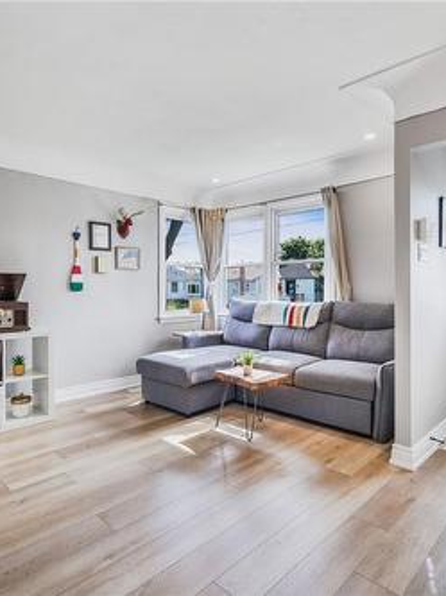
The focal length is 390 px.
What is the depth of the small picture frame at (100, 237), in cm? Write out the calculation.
Opposite edges: (99, 221), (99, 251)
Physical span ≈ 32.9 cm
Span in the image = 251 − 221 = 30 px
Distance from the camera = focal length × physical span ÷ span in the image = 390 × 32.9 ÷ 30 = 427.7 cm
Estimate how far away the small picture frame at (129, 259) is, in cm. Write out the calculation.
Opposite edges: (114, 258), (140, 258)
Physical span ≈ 30.7 cm
Span in the image = 140 − 114 = 26 px
Distance from the camera = focal length × physical span ÷ span in the image = 390 × 30.7 ÷ 26 = 460.5 cm
